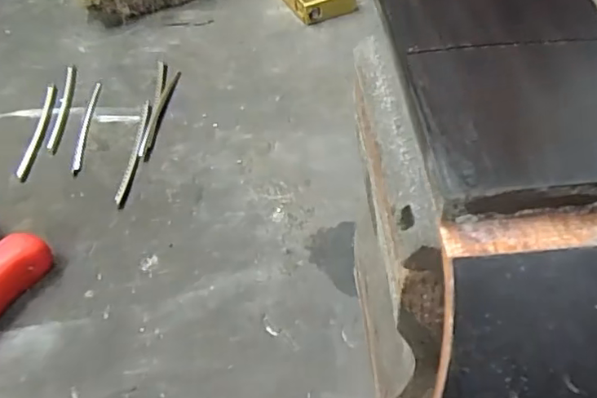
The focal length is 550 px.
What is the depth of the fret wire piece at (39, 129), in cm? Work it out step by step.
Opposite edges: (55, 85), (19, 181)
Real size ≈ 5.0 cm
Size in the image = √((55 - 19)² + (181 - 85)²) = 103 px
Distance = focal length · real size / size in the image = 550 · 5.0 / 103 = 26.7 cm
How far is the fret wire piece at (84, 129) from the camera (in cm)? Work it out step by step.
Opposite edges: (97, 82), (74, 176)
Real size ≈ 4.7 cm
Size in the image = √((97 - 74)² + (176 - 82)²) = 97 px
Distance = focal length · real size / size in the image = 550 · 4.7 / 97 = 26.6 cm
